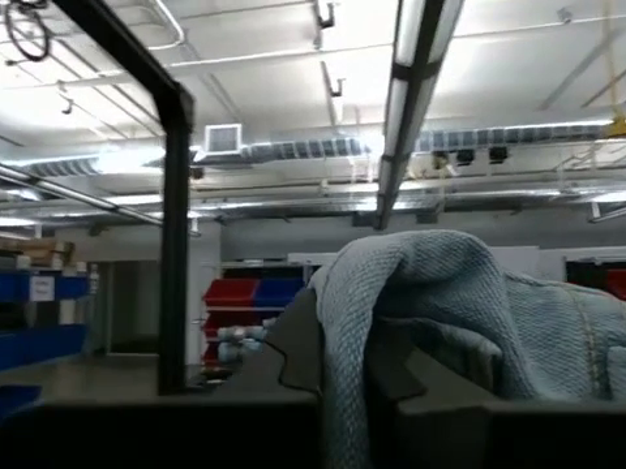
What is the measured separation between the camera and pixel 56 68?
3161 millimetres

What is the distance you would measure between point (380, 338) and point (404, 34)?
68.54 inches

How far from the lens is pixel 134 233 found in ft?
18.680

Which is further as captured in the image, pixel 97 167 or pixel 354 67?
pixel 97 167

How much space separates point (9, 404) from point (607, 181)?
261.99 inches

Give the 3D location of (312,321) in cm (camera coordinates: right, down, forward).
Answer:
(0.0, 1.8, 8.7)

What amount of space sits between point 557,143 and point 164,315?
485.8cm

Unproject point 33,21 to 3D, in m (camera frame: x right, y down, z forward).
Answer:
(-1.674, -1.276, 2.408)

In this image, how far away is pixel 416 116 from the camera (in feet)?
7.628

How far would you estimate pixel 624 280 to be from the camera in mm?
4598

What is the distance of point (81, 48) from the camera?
2947mm

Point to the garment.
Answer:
[415, 282]

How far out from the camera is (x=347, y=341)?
0.079 metres

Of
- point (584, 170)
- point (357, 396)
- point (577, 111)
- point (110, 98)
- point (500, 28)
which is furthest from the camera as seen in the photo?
point (584, 170)

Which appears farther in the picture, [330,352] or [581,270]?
[581,270]

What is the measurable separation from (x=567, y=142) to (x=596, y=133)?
0.798 feet

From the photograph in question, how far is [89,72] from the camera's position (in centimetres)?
322.9

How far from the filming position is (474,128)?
4321 millimetres
